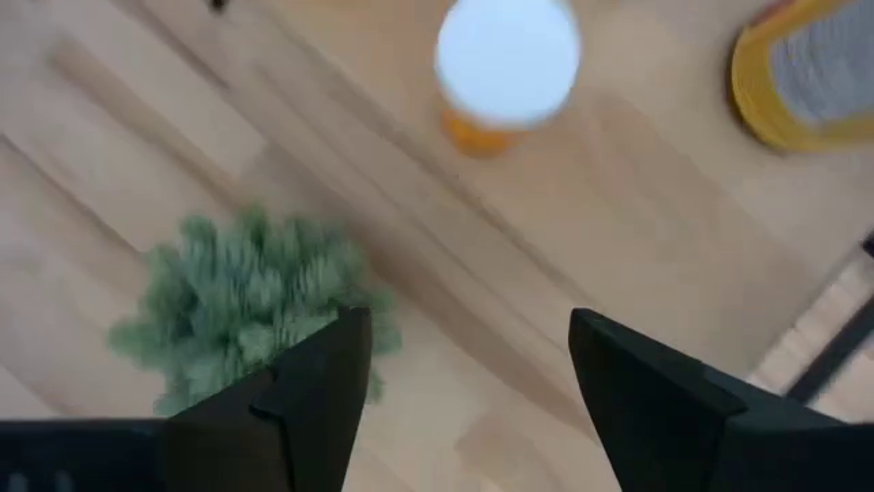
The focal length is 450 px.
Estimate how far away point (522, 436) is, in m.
0.36
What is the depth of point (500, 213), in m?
0.21
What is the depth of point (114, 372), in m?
0.35
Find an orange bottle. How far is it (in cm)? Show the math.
Pixel: (505, 62)
Edge pixels: (437, 78), (575, 78)
Apparent size = 575 - 437 = 138 px
Physical size ≈ 4.4 cm
Depth = focal length * physical size / apparent size = 450 * 4.4 / 138 = 14.3 cm
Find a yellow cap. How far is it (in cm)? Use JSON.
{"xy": [807, 75], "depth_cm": 16.5}
